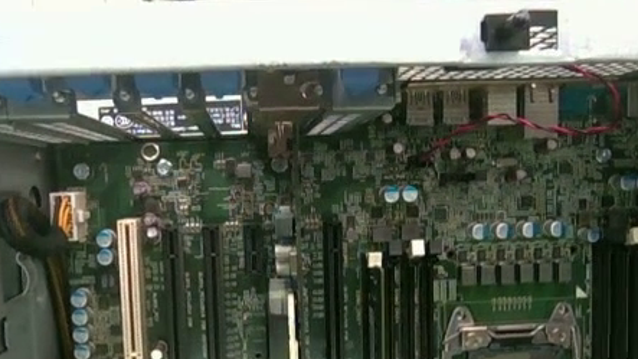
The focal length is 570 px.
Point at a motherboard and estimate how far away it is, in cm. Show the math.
Location: (398, 268)
Edge pixels: (73, 291), (609, 288)
Size in pixels = sqrt((609 - 73)**2 + (291 - 288)**2) = 536 px
Real size ~ 27.9 cm
Distance from the camera = focal length * real size / size in pixels = 570 * 27.9 / 536 = 29.7 cm
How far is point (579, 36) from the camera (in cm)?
14.2
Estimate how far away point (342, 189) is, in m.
0.292
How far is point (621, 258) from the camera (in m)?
0.297
